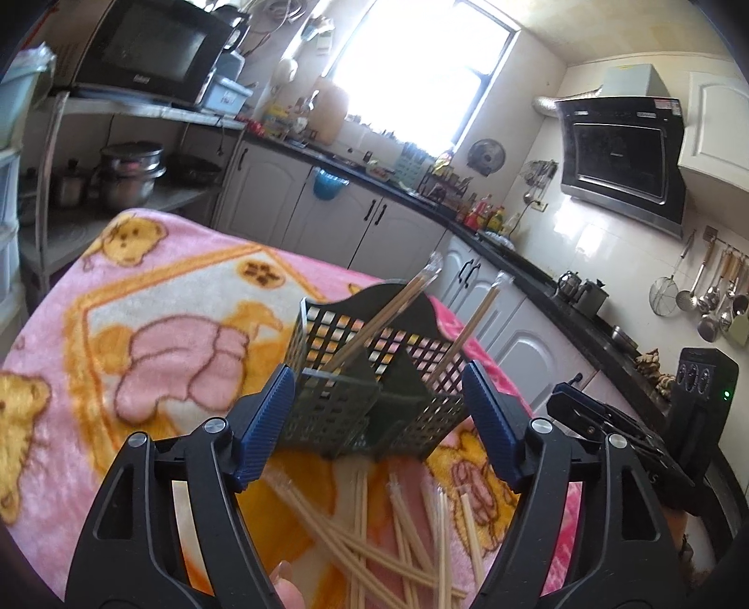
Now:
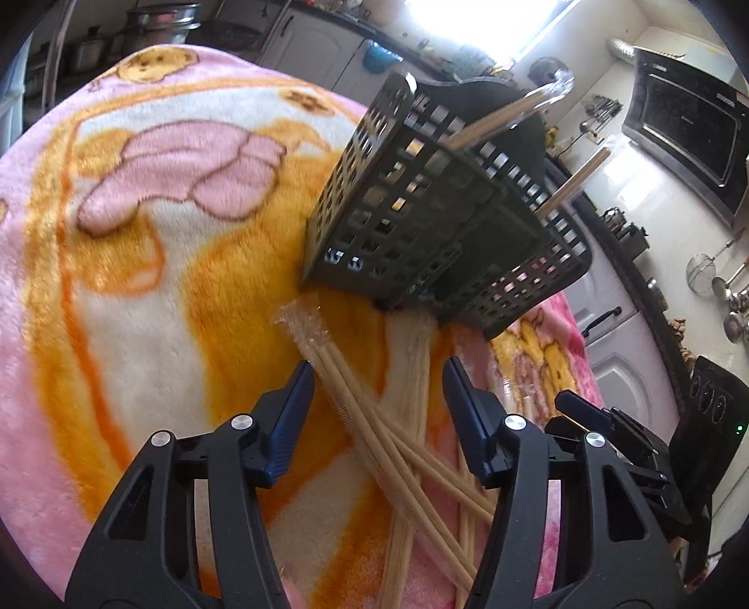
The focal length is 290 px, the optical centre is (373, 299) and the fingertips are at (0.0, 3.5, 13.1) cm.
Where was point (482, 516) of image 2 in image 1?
[421, 583]
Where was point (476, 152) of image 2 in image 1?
[377, 339]
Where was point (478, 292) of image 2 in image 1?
[396, 436]
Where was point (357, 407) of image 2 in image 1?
[314, 523]
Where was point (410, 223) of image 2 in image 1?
[335, 402]
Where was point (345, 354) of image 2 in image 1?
[304, 492]
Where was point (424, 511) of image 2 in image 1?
[369, 581]
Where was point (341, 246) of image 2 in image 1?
[294, 420]
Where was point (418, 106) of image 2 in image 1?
[326, 320]
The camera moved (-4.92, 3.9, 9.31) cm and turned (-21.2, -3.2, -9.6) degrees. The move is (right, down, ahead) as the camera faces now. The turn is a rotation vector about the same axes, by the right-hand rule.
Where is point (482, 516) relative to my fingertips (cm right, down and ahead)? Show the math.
In image 1: (421, 583)
Lens distortion: too large to triangulate
Estimated depth ≈ 12.4 cm
Right of the camera ≈ 6.4 cm
Down from the camera ≈ 12.7 cm
Offset = (right, down, depth) − fingertips = (6.4, 12.7, 12.4) − (0.0, 3.5, 13.1) = (6.4, 9.2, -0.7) cm
Would the fingertips close on that exact spot? no
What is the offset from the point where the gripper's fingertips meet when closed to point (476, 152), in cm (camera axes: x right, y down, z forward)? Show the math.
In image 1: (377, 339)
Lens distortion: too large to triangulate
Estimated depth ≈ 17.3 cm
Right of the camera ≈ 7.1 cm
Down from the camera ≈ -10.1 cm
Offset = (right, down, depth) − fingertips = (7.1, -10.1, 17.3) − (0.0, 3.5, 13.1) = (7.1, -13.6, 4.2) cm
Would the fingertips close on that exact spot? no
